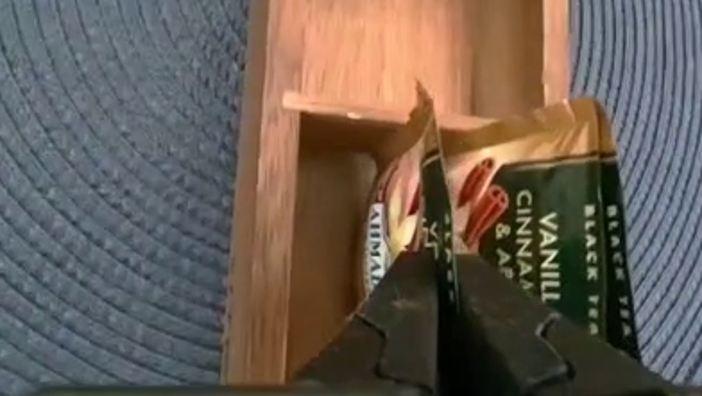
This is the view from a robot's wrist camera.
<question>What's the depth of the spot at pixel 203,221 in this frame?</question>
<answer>~16.6 cm</answer>
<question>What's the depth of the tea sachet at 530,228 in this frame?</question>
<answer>~11.2 cm</answer>
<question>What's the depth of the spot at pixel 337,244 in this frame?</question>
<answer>~16.2 cm</answer>
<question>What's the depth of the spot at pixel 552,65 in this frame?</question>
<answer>~14.8 cm</answer>
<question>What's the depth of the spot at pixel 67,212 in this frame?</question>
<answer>~15.6 cm</answer>
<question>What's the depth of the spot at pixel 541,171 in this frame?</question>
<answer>~11.3 cm</answer>
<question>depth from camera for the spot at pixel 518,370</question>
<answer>~6.3 cm</answer>
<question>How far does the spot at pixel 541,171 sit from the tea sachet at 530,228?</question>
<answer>~1.2 cm</answer>
